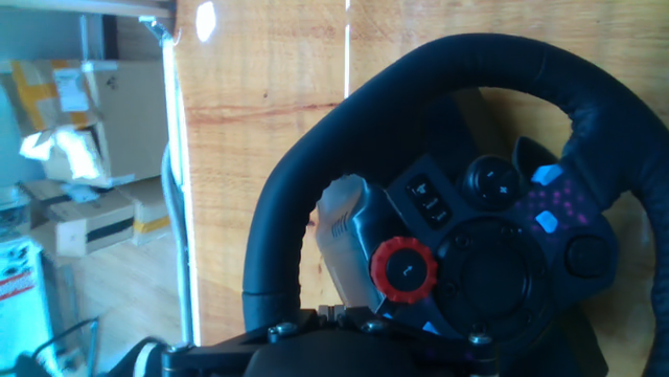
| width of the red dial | 0.036 metres. |
